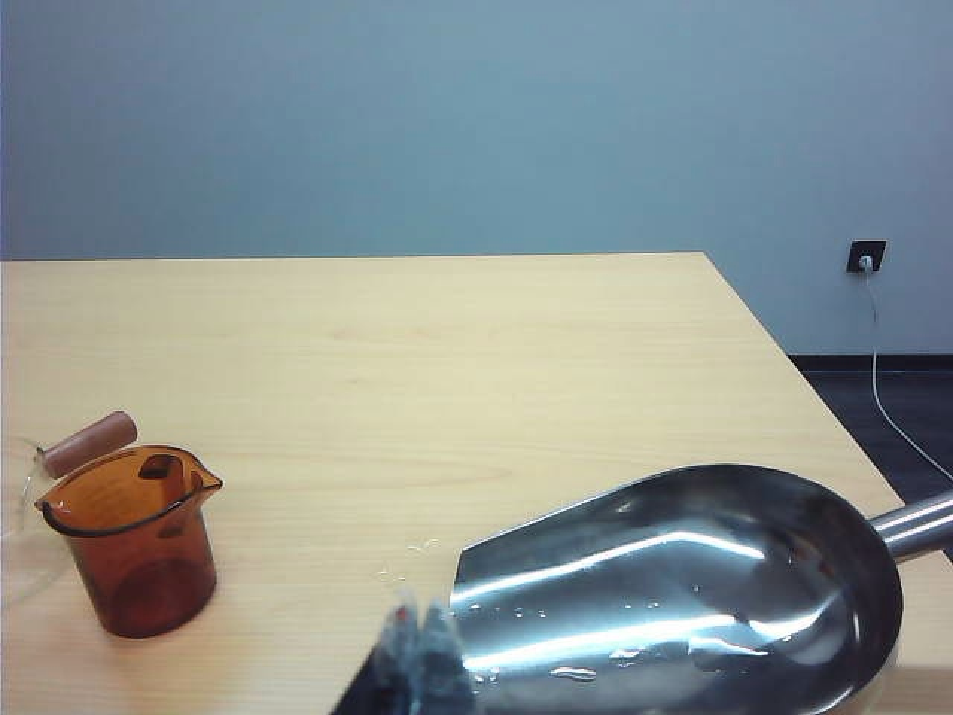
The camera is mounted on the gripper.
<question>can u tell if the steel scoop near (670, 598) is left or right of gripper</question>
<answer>Right.</answer>
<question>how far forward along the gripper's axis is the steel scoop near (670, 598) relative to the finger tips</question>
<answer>4.8 inches.</answer>
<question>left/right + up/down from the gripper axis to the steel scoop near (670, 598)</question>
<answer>3.2 inches to the right / 5.7 inches down.</answer>
